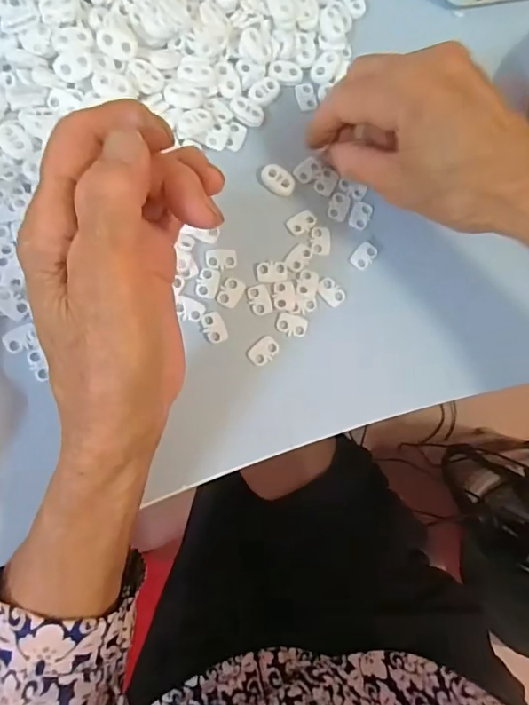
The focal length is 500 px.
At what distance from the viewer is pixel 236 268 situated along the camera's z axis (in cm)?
29.9

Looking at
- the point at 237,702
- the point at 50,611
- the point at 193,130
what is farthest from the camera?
the point at 237,702

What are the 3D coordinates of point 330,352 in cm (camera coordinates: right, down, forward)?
(4.0, 0.0, 30.3)

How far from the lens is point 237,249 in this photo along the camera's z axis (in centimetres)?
30.1

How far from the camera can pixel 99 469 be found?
19.4cm

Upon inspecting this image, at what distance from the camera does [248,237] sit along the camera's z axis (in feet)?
0.994

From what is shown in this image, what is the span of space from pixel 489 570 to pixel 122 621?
61.9 centimetres

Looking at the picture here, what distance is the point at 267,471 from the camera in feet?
1.478

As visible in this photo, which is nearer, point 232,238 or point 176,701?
point 232,238

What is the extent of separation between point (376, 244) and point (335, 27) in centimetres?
14.4

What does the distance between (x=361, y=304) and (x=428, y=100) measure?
118mm

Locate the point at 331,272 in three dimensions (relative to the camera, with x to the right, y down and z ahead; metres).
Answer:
(0.041, -0.049, 0.308)

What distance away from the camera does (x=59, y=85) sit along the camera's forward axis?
0.283 m

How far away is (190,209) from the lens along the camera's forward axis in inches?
7.59

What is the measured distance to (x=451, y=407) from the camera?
1.085 metres

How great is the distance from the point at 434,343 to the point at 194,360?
148 millimetres

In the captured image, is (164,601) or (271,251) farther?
(164,601)

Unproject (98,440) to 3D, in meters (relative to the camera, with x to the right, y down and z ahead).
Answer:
(-0.062, 0.033, 0.186)

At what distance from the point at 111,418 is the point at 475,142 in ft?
0.645

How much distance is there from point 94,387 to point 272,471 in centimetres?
29.6

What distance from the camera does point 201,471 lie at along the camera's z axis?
10.96 inches

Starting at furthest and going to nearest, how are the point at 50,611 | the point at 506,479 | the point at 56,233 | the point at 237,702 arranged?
the point at 506,479 → the point at 237,702 → the point at 50,611 → the point at 56,233

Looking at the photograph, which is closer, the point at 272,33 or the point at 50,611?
the point at 50,611
